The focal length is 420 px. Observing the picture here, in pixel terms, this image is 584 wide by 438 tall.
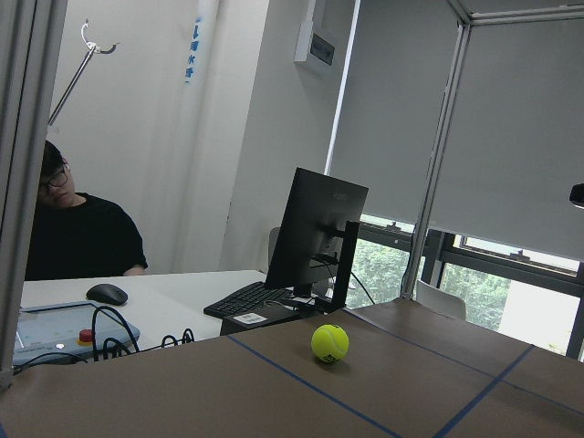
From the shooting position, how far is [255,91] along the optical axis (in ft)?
7.909

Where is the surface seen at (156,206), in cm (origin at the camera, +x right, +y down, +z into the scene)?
(-85.4, -8.9, 266.7)

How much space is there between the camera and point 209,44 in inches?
99.93

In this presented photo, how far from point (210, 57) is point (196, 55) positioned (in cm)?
8.2

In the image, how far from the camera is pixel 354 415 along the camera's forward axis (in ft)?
1.992

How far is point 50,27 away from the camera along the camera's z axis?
1.518 ft

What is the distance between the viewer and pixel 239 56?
243.5 cm

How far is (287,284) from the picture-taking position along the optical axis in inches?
44.68

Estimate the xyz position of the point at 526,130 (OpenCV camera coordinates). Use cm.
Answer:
(134.3, -51.4, 241.7)

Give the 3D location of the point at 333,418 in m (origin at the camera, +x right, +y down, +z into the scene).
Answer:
(0.057, 0.274, 0.587)

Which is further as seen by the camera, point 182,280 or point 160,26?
point 160,26

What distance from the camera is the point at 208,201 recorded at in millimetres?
2507

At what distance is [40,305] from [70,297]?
0.093 metres

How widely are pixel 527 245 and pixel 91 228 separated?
2236mm

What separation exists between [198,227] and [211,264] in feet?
0.790

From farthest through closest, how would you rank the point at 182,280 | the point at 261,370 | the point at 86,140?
the point at 86,140, the point at 182,280, the point at 261,370

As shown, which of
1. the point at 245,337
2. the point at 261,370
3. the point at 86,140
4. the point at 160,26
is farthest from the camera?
the point at 160,26

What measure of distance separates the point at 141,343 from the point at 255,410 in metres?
0.456

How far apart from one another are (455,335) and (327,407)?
61.9 centimetres

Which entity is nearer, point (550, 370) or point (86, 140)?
point (550, 370)

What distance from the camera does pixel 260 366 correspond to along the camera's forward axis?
2.298 feet

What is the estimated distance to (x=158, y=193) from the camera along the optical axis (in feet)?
8.748

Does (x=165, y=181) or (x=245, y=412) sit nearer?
(x=245, y=412)
